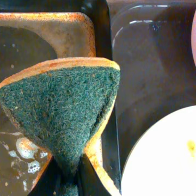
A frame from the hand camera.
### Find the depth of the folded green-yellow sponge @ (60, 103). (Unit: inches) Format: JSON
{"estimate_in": 2.9}

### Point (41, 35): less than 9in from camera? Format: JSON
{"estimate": true}

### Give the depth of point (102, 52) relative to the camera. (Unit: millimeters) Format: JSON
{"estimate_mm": 185}

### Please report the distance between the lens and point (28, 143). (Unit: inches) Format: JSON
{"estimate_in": 6.7}

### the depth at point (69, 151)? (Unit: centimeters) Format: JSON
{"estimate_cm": 7.7}

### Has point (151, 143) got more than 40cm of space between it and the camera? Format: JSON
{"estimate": false}

